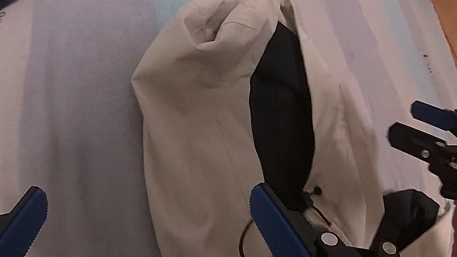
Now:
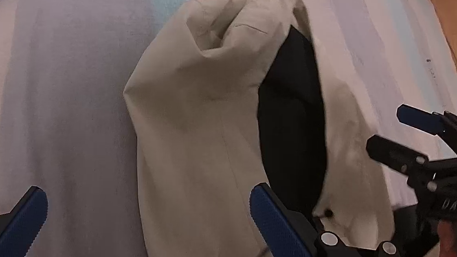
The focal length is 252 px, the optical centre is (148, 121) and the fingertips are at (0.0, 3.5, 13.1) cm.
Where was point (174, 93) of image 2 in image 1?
[174, 82]
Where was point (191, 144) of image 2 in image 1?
[190, 126]
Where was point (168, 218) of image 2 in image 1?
[170, 187]
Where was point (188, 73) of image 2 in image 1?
[186, 64]
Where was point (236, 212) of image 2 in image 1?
[229, 184]
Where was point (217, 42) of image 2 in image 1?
[211, 38]
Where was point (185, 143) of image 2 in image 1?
[185, 124]
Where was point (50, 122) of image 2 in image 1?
[66, 110]
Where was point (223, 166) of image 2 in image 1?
[218, 144]
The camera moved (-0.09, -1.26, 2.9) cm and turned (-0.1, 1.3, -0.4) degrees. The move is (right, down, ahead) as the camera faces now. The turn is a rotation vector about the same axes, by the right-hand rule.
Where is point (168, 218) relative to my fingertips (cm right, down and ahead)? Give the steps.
In image 1: (170, 187)
Lens distortion: too large to triangulate
Estimated depth: about 14.1 cm
Right of the camera: about 1.2 cm
Down from the camera: about 5.8 cm
From the fingertips = (right, down, depth) - fingertips = (1.2, 5.8, 14.1) - (0.0, 3.5, 13.1) = (1.2, 2.3, 1.0) cm
If I closed now, would that point be between the fingertips? no
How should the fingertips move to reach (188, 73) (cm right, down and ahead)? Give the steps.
In image 1: (186, 64)
Lens distortion: small
With the camera's turn undone = (186, 64) rotated by (0.1, -1.3, 0.4) degrees = (181, 64)
Disparity in y = 64 - 73 = -9 px, too small to triangulate
Estimated depth: about 14.8 cm
Right of the camera = (x - centre x) * depth / focal length = (188 - 148) * 14.8 / 252 = 2.3 cm
Down from the camera = (y - centre y) * depth / focal length = (73 - 121) * 14.8 / 252 = -2.8 cm
From the fingertips = (right, down, depth) - fingertips = (2.3, -2.8, 14.8) - (0.0, 3.5, 13.1) = (2.3, -6.3, 1.7) cm
If I closed now, would that point be between the fingertips? no
